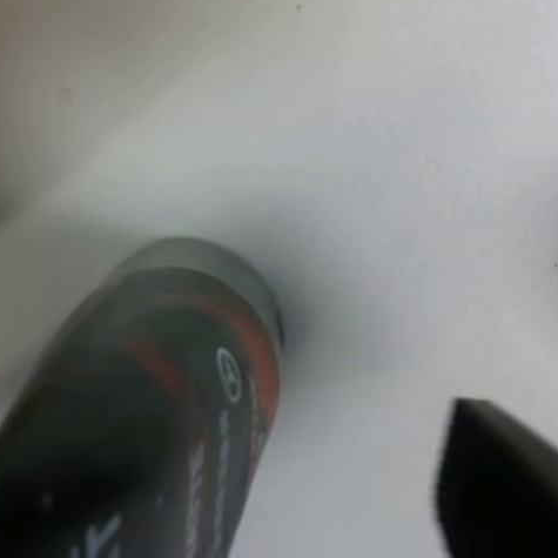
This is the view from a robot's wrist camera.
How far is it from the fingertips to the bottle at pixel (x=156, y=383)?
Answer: It measures 3.4 centimeters.
